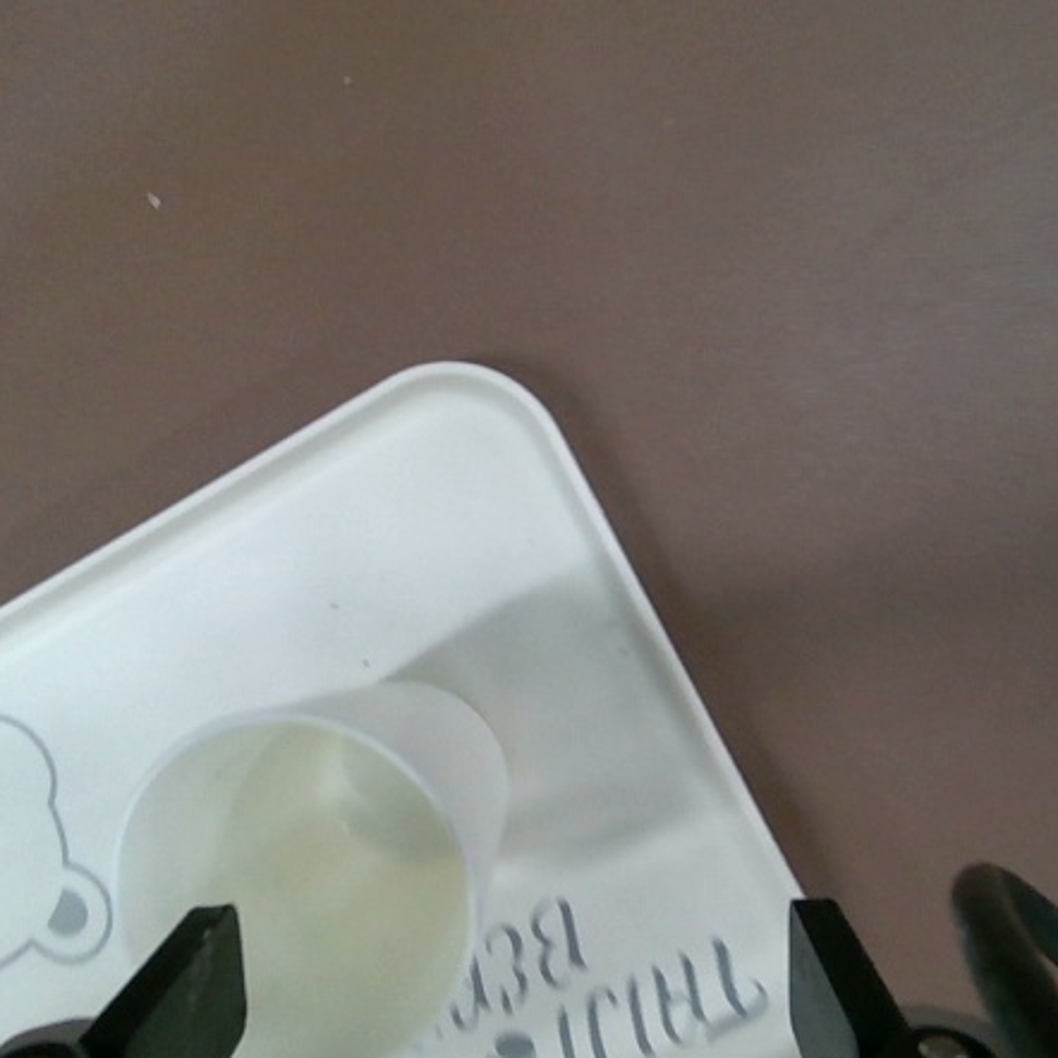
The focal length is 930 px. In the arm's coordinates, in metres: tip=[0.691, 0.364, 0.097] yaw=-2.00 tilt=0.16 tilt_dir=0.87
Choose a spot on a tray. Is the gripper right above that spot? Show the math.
Tray: at (594, 599)
Going straight down, the gripper lands at: (586, 767)
Offset right in the picture ≈ 0.004 m
Offset up in the picture ≈ 0.047 m
Picture right, in the arm's axes = (cos(yaw), sin(yaw)) = (cos(-2.00), sin(-2.00)) = (-0.416, -0.909)
Picture up, in the arm's axes = (-sin(yaw), cos(yaw)) = (0.909, -0.416)
Move = offset right · picture right + offset up · picture up = 0.004 · (-0.416, -0.909) + 0.047 · (0.909, -0.416) = (0.041, -0.023) m
Goal = tip + move = (0.691, 0.364) + (0.041, -0.023) = (0.732, 0.341) m
Distance to move = √(0.041² + (-0.023)²) = 0.047 m
Lined up (within 0.02 m)? 0.047 ≥ 0.02, so no
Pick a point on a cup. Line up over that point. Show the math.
Cup: at (321, 886)
Going straight down, the gripper lands at: (586, 767)
Offset right in the picture ≈ -0.065 m
Offset up in the picture ≈ -0.025 m
Picture right, in the arm's axes = (cos(yaw), sin(yaw)) = (cos(-2.00), sin(-2.00)) = (-0.416, -0.909)
Picture up, in the arm's axes = (-sin(yaw), cos(yaw)) = (0.909, -0.416)
Move = offset right · picture right + offset up · picture up = -0.065 · (-0.416, -0.909) + (-0.025) · (0.909, -0.416) = (0.004, 0.069) m
Goal = tip + move = (0.691, 0.364) + (0.004, 0.069) = (0.695, 0.433) m
Distance to move = √(0.004² + 0.069²) = 0.069 m
Lined up to begin with (within 0.02 m)? 0.069 ≥ 0.02, so no
